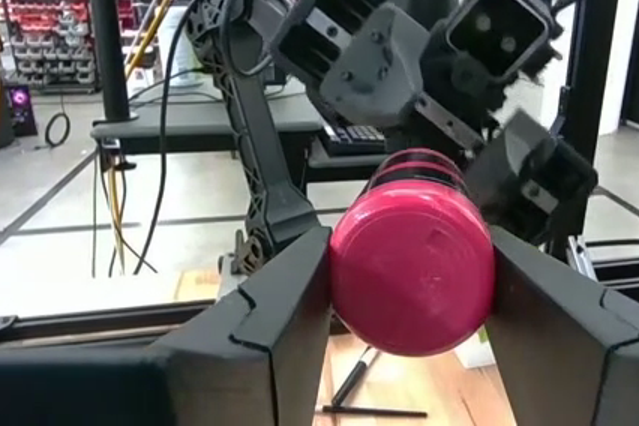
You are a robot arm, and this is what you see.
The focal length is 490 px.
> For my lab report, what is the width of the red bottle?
about 0.030 metres
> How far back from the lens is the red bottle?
about 0.089 metres
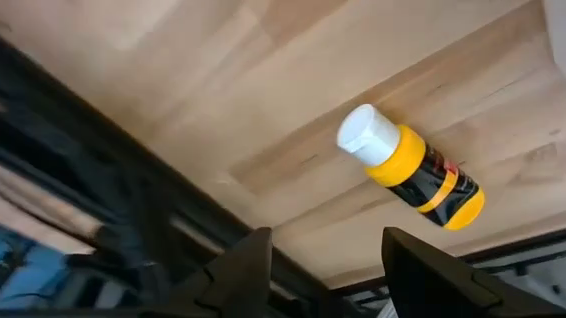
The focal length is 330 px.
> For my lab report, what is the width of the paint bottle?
about 0.032 metres
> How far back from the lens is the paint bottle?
about 0.173 metres
